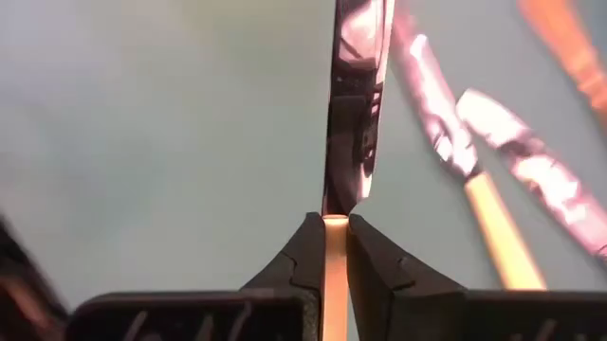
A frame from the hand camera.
Question: Now find how far the cream-handled knife at 356,104 is from the blade at 358,85. Tell me briefly.
Answer: approx 0.5cm

Question: I'd like to know the distance between the spot at 558,261 and the spot at 248,259. Tell me briefly.
Answer: 19.3cm or so.

Question: So how far away from us is the spot at 258,55 in this picture? Tell me briefly.
Answer: Maybe 17.6cm.

Question: What is the depth value of the spot at 454,222? Tell me briefly.
Answer: Around 18.7cm.

Question: From where this photo was taken, how far away is the cream-handled knife at 356,104? Tell me briefly.
Answer: Somewhere near 9.1cm.

Question: How far is the spot at 258,55 located from the spot at 111,157? Tell me briefly.
Answer: 11.1cm or so.

Question: Tell which is farther away: the spot at 111,157 or the blade at 358,85. Tell me briefly.
Answer: The spot at 111,157 is farther.

Question: Give an estimate of the distance between the spot at 454,222 and the spot at 480,200. Tell me briefly.
Answer: My estimate is 2.0cm.

